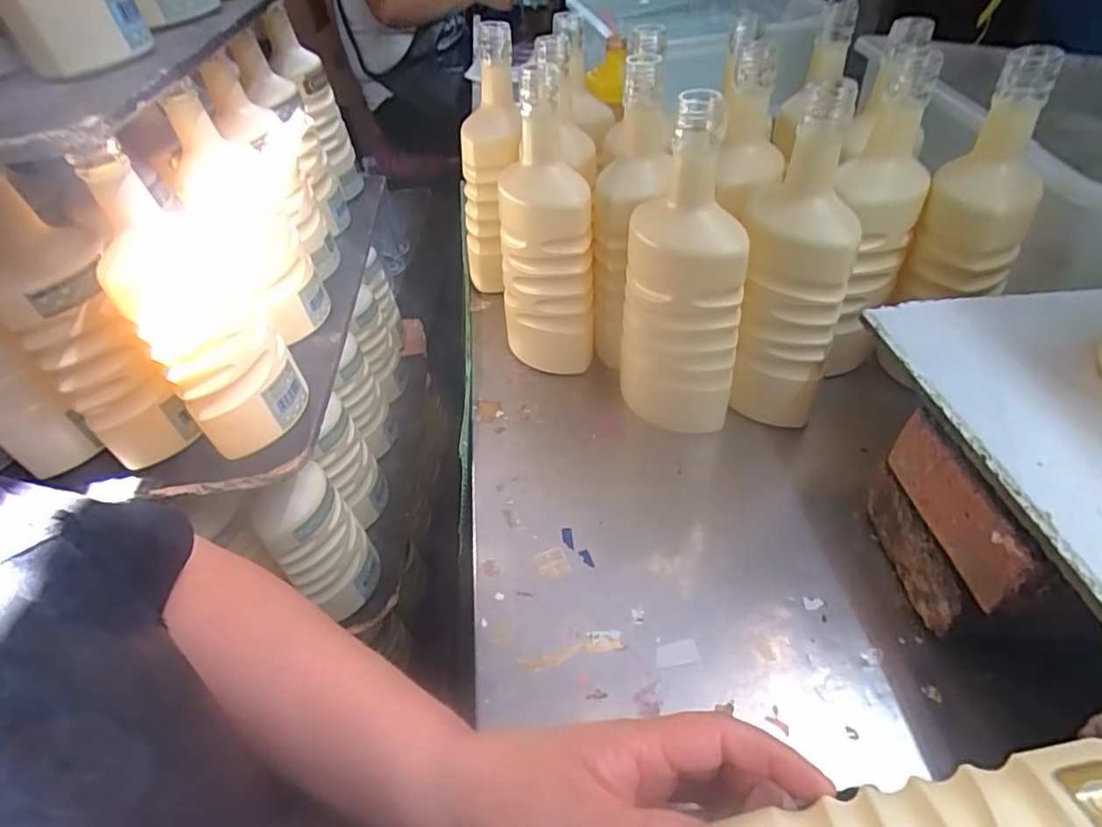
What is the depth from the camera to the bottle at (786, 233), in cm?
44.4
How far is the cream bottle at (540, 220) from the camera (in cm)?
52.7
